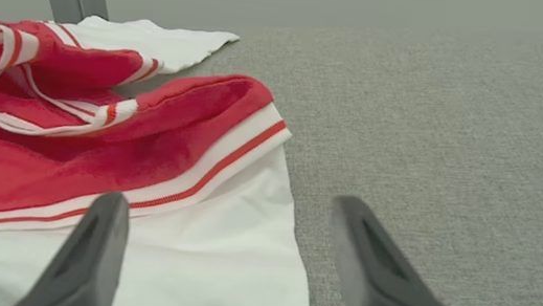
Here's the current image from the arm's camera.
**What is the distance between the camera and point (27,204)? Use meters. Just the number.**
0.199

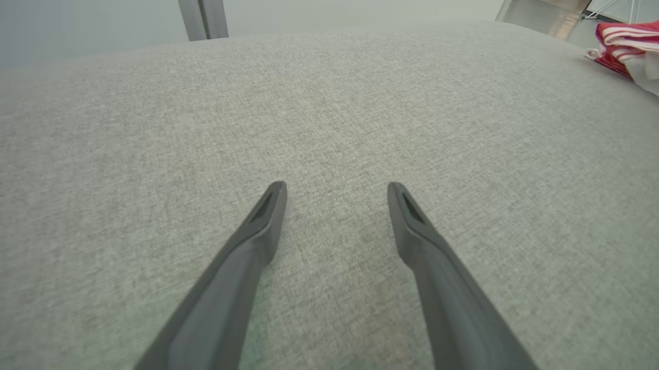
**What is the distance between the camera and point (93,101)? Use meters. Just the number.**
0.144

